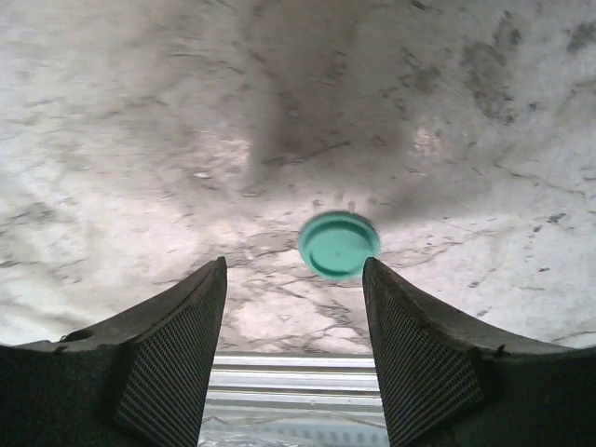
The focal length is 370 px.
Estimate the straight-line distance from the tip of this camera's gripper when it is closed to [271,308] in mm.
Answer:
63

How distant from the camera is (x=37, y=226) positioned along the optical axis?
186mm

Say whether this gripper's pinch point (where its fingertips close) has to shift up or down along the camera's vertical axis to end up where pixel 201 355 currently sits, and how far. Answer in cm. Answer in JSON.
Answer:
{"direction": "down", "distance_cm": 2.1}

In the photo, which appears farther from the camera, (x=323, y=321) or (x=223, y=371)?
(x=223, y=371)

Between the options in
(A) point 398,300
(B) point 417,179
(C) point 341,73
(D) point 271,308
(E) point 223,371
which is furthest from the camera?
(E) point 223,371

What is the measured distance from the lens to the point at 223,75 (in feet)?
0.421

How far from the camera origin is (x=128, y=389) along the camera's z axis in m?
0.063

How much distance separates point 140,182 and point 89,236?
0.051 m

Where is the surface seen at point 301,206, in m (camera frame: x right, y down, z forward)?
(0.001, -0.008, 0.159)

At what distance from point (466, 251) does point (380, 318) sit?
71 millimetres

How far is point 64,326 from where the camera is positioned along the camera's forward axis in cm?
24.1

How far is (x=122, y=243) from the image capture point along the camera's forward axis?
186 millimetres

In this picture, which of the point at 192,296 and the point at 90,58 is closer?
the point at 192,296

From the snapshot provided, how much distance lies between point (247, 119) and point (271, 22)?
1.36 inches

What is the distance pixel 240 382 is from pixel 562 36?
25.8 centimetres

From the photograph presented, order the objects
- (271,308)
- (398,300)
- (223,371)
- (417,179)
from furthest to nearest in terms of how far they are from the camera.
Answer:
(223,371)
(271,308)
(417,179)
(398,300)

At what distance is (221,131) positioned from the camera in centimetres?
14.2

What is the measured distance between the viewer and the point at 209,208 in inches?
6.51

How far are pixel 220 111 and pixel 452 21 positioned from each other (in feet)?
0.272

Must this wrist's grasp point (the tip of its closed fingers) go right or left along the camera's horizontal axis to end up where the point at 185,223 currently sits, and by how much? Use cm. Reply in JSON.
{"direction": "left", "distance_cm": 4.8}

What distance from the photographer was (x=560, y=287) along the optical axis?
0.561 feet

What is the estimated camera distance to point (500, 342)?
0.222 ft

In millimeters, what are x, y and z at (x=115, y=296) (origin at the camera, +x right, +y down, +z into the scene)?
(-108, 42, 214)

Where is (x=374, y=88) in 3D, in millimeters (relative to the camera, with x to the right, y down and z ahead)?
(26, -47, 125)

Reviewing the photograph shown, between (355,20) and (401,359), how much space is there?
0.330 ft

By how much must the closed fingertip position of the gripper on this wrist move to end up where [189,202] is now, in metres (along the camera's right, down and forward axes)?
(-0.044, -0.028, 0.016)

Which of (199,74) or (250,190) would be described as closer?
(199,74)
